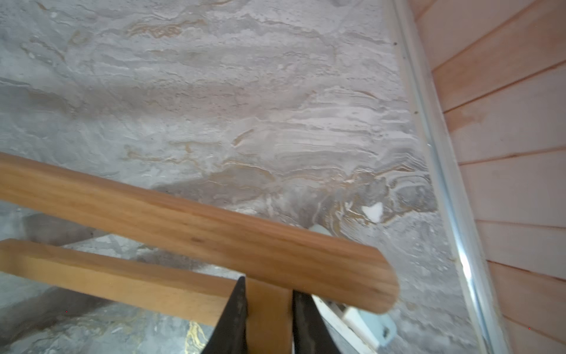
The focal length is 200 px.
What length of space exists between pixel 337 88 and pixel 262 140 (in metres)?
0.095

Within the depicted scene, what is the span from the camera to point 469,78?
8.79 inches

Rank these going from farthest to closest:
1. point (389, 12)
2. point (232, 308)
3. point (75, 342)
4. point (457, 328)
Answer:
point (389, 12) → point (457, 328) → point (75, 342) → point (232, 308)

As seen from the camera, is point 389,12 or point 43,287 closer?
point 43,287

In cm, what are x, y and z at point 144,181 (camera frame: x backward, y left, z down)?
(-18.1, 11.7, 0.6)

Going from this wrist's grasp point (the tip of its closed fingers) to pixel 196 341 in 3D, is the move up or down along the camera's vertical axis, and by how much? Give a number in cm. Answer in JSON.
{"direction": "down", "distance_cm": 8.6}

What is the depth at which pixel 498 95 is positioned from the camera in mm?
204

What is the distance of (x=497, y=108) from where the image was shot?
0.207m

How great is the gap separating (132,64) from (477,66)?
1.173ft

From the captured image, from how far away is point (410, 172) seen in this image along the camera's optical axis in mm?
204

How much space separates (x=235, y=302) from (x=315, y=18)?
24.9 centimetres

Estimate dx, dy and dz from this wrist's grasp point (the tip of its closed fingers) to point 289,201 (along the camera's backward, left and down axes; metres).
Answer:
(-0.096, -0.016, -0.027)

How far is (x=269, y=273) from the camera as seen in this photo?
0.071m

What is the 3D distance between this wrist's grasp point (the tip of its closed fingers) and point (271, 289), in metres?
0.025

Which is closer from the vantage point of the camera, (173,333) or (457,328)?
(173,333)

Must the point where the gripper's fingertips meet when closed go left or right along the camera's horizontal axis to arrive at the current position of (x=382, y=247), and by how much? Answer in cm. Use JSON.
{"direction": "right", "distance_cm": 10.9}

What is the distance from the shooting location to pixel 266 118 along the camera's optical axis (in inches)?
7.73

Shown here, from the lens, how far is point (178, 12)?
0.198m

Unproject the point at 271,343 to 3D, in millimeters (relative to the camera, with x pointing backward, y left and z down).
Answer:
(-72, 0, 57)

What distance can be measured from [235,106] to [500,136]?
28.0 cm

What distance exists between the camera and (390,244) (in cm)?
19.6

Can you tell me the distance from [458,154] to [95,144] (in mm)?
404

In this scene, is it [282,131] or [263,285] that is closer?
[263,285]

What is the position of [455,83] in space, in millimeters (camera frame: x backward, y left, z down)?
(-238, -221, -102)

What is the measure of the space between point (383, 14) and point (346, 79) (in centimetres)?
8.8

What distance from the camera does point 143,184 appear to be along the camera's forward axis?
0.181 m

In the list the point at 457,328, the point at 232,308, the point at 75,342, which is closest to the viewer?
the point at 232,308
